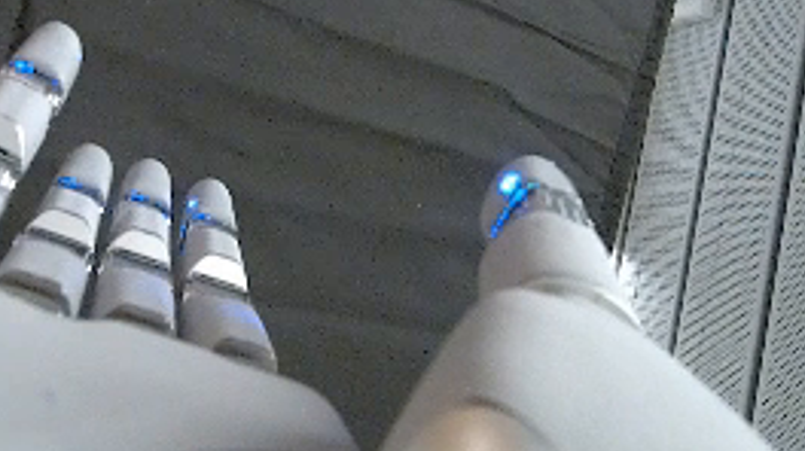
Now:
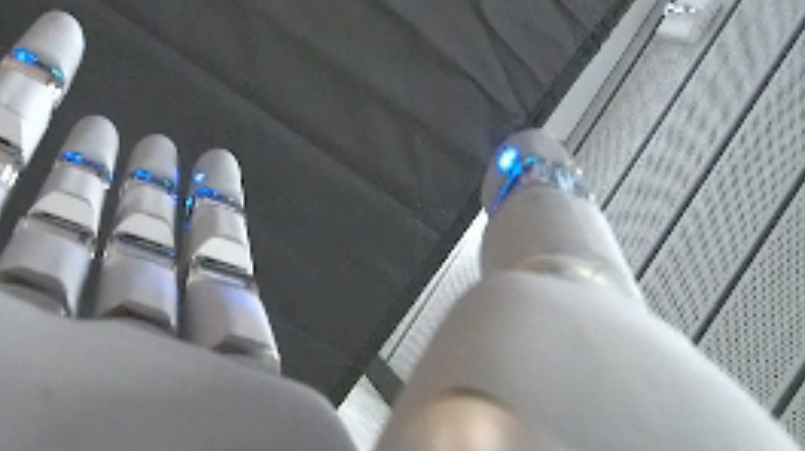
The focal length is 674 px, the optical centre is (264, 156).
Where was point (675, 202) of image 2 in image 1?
[772, 189]
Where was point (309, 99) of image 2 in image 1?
[363, 276]
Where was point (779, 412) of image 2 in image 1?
out of view
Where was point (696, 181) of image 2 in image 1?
[785, 158]
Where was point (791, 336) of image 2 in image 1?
out of view
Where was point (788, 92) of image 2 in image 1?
out of view
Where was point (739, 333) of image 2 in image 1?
out of view
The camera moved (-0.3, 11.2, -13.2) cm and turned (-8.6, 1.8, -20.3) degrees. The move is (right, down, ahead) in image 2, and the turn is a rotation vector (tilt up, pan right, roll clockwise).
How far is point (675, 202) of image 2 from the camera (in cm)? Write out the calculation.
Match in image 1: (772, 189)
Lens distortion: small
Without the rotation = (772, 189) rotated by (8.6, -1.8, 20.3) degrees = (709, 255)
Parallax in y = 255 - 202 = 53 px
Pixels from centre = 255 - 156 = 99 px
Depth = (focal length * move down - pixels from centre * move ahead) / parallax = (674 * 11.2 - 99 * (-13.2)) / 53 = (7548.8 - (-1306.8)) / 53 = 8855.6 / 53 = 167.1 cm
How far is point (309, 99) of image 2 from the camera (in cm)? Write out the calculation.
Match in image 1: (363, 276)
Lens distortion: small, but non-square pixels can throw off triangulation
Depth by eye: about 92.1 cm
